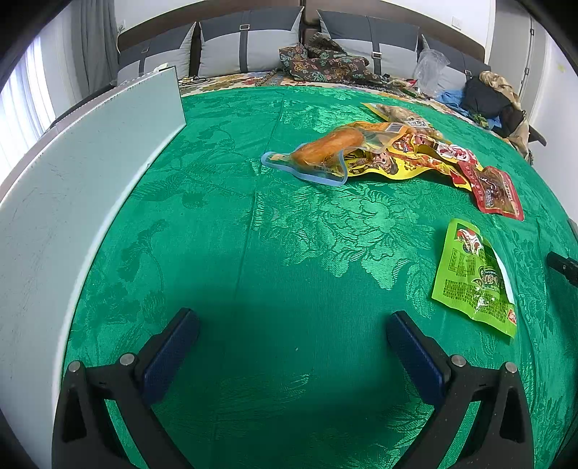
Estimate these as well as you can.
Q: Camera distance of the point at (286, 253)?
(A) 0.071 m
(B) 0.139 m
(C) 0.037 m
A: B
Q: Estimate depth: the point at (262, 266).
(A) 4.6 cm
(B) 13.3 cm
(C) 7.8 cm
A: B
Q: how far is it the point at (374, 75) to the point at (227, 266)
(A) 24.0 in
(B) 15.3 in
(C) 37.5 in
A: C
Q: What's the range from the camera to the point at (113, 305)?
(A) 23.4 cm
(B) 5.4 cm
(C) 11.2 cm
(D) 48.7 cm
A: C
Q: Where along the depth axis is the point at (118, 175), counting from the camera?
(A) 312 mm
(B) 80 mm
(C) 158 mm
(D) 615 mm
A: C
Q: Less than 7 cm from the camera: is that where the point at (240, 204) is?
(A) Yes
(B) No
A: B
